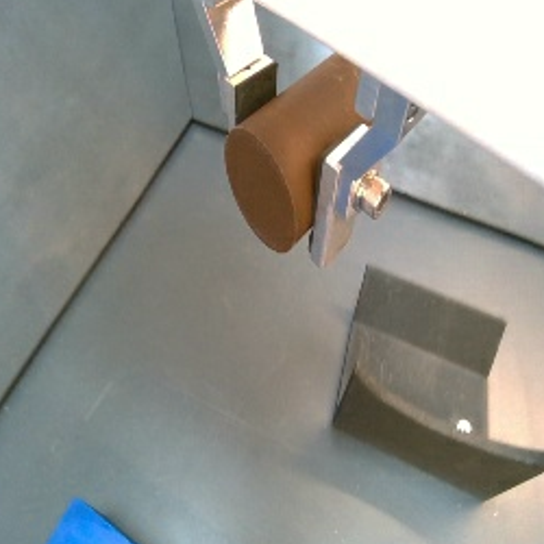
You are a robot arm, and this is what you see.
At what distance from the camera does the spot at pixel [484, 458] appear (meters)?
0.219 m
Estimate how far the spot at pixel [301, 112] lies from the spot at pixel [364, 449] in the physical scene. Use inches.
8.4 in
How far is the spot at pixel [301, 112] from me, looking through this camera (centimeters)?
13.0 cm
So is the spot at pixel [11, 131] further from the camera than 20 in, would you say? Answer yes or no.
No
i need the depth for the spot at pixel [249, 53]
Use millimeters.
137 mm
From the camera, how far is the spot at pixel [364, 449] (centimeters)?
26.8 cm
